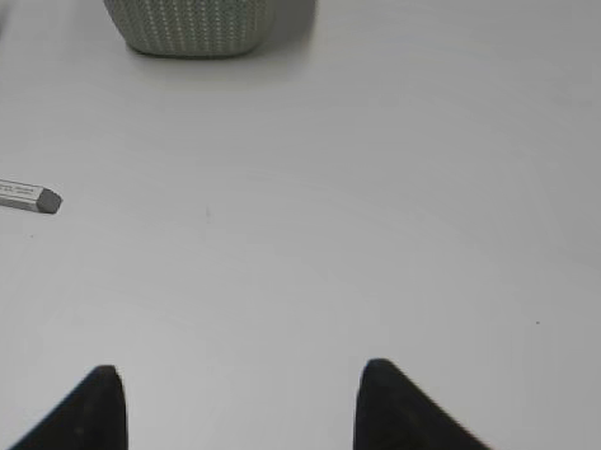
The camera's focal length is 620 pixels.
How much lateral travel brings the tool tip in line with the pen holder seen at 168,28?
5.0cm left
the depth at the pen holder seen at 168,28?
roughly 49.0cm
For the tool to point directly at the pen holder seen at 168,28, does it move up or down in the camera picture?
up
